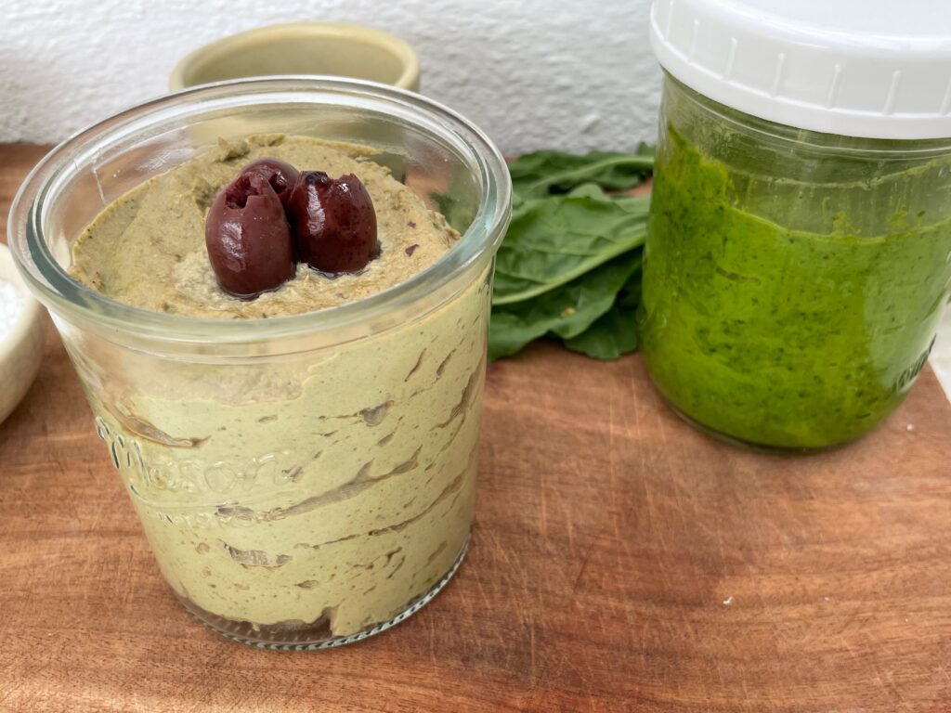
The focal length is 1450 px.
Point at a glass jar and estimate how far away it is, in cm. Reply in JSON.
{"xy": [285, 401], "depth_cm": 27.7}
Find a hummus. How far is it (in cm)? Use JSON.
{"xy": [295, 426], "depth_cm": 28.1}
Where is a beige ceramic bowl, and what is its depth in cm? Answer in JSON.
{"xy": [304, 56], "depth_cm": 43.5}
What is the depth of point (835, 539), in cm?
35.4
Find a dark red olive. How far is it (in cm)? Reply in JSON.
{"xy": [248, 238], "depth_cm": 29.1}
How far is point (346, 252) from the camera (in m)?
0.299
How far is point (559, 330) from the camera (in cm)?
41.1
